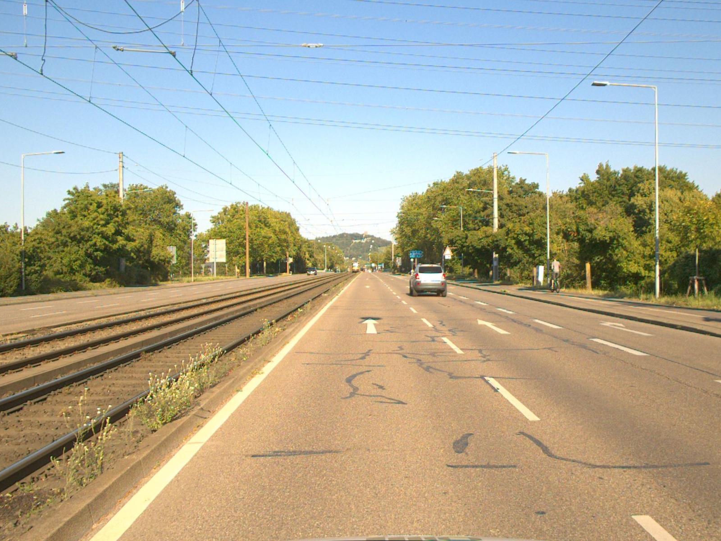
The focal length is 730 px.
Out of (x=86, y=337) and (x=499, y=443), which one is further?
(x=86, y=337)

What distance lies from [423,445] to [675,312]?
18.0 m

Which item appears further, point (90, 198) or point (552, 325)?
point (90, 198)

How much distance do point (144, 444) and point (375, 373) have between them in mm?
5064

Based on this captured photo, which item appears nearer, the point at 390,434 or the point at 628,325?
the point at 390,434

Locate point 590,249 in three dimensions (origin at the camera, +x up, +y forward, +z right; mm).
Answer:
(1081, 39312, 12578)

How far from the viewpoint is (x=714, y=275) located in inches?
1308

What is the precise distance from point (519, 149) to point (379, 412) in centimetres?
4156

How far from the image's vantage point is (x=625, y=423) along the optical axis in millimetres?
7144

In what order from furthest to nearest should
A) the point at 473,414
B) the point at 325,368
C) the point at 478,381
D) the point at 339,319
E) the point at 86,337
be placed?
the point at 339,319, the point at 86,337, the point at 325,368, the point at 478,381, the point at 473,414

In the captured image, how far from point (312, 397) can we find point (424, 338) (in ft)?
23.7

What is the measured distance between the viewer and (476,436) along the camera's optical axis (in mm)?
6613

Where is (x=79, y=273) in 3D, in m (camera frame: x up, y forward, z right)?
(-0.24, 56.49, -21.47)

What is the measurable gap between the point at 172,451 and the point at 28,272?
148ft

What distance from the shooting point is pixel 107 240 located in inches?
2303

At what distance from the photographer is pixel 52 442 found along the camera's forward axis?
23.3 ft

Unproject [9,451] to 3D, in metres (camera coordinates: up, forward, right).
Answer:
(-1.60, 6.87, -3.25)

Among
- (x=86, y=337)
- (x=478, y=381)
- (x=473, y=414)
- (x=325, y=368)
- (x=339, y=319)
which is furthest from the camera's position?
(x=339, y=319)

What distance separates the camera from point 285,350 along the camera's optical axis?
13.2m

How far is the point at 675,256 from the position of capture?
34911mm

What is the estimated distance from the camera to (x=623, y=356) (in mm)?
12491

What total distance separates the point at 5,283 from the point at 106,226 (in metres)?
15.5

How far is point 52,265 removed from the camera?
55.3 metres
